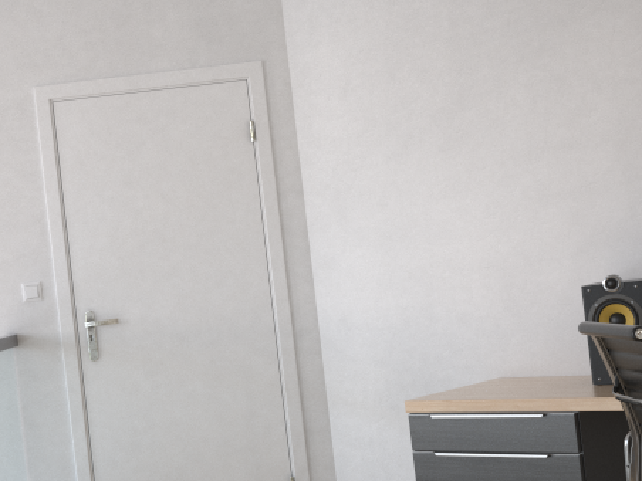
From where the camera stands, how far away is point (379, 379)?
5.15m

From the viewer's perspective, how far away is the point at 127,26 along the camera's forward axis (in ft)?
17.4

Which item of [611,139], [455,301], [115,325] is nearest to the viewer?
[611,139]

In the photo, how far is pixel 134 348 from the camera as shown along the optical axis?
5250mm

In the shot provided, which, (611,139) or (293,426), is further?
(293,426)

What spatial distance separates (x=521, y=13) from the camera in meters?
4.66

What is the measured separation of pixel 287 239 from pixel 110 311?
809 mm

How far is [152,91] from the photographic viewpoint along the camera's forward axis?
529 cm

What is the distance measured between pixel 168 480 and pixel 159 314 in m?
0.70

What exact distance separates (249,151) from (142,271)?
680 mm

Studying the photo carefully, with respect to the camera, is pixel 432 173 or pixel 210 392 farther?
pixel 210 392

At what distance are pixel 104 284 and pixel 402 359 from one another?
4.19ft

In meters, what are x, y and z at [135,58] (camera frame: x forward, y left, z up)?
(5.29, 0.78, 0.77)

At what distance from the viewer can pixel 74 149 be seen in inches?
207

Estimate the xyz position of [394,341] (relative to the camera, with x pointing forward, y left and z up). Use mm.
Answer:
(5093, -288, -403)

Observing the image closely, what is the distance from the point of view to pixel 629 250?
445 cm

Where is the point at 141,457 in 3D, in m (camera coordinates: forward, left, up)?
(5.23, 0.75, -0.91)

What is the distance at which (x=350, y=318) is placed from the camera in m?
5.23

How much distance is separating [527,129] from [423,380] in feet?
3.50

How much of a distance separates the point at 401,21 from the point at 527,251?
1.04m

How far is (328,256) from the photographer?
528 cm

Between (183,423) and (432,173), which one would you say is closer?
(432,173)

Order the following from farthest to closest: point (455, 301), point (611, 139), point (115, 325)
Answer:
point (115, 325) → point (455, 301) → point (611, 139)
